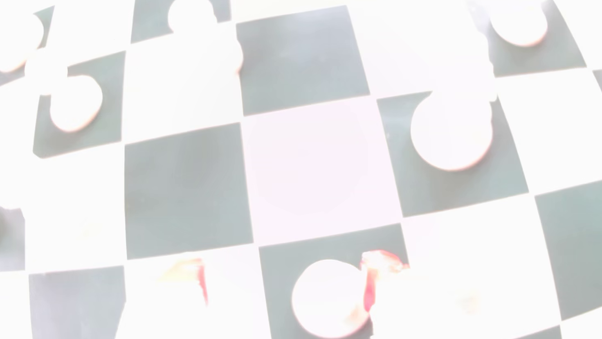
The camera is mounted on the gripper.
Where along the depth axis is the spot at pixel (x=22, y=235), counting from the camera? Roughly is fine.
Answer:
Around 13cm.
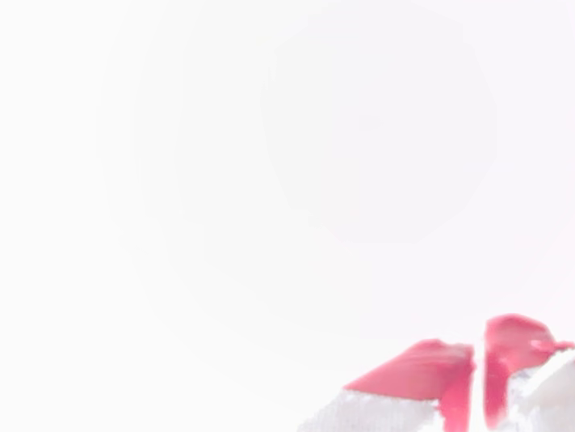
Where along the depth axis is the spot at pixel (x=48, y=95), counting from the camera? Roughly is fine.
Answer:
Around 20cm.
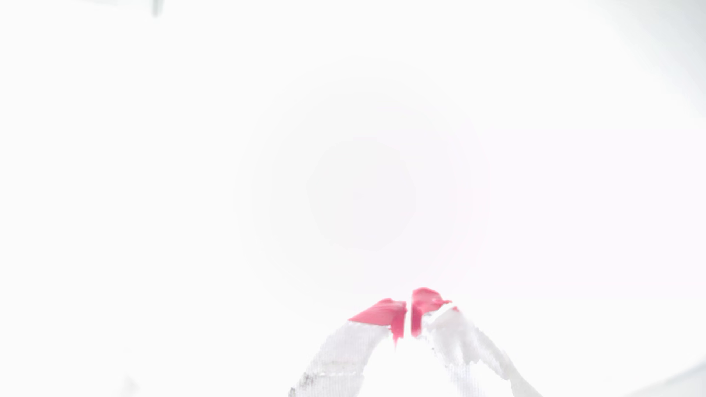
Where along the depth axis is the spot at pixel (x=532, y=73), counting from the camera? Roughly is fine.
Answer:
Around 17cm.
